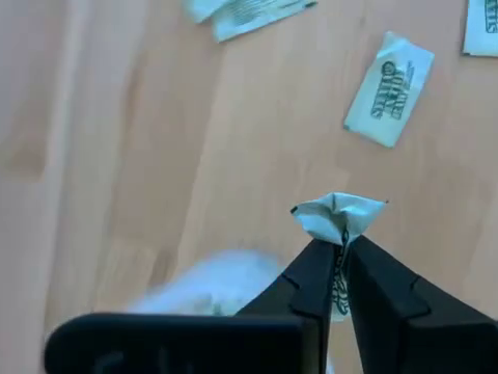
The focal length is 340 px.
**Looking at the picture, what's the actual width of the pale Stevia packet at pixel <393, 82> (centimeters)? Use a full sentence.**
The real-world width of the pale Stevia packet at pixel <393, 82> is close to 3 cm.

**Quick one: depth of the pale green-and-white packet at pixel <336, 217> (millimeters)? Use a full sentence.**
The pale green-and-white packet at pixel <336, 217> has a depth from the camera of 116 mm.

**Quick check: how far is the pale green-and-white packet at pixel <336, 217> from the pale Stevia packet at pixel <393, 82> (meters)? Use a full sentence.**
The vector from the pale green-and-white packet at pixel <336, 217> to the pale Stevia packet at pixel <393, 82> has a length of 0.12 m.

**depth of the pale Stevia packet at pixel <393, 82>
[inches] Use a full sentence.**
From the lens, the pale Stevia packet at pixel <393, 82> is about 8 in away.

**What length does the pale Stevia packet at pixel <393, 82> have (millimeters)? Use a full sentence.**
At full length, the pale Stevia packet at pixel <393, 82> measures close to 61 mm.

